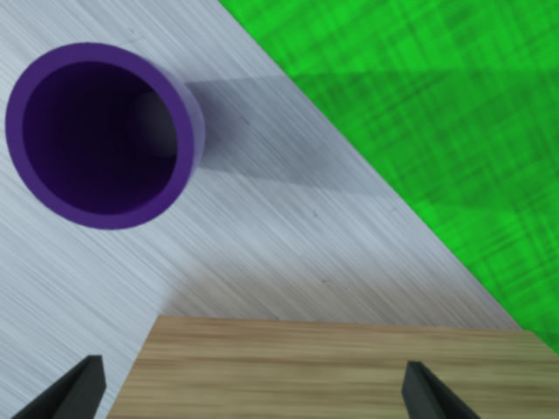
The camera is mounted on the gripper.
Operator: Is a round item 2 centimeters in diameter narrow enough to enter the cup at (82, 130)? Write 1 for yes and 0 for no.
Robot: 1
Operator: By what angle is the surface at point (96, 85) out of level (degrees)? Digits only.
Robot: 83
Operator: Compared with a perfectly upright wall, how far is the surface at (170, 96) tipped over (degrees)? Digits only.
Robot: 90
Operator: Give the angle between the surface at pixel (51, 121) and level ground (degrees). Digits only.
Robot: 87
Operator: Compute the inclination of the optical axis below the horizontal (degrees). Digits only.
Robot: 74
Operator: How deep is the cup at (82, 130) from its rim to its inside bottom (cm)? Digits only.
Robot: 6
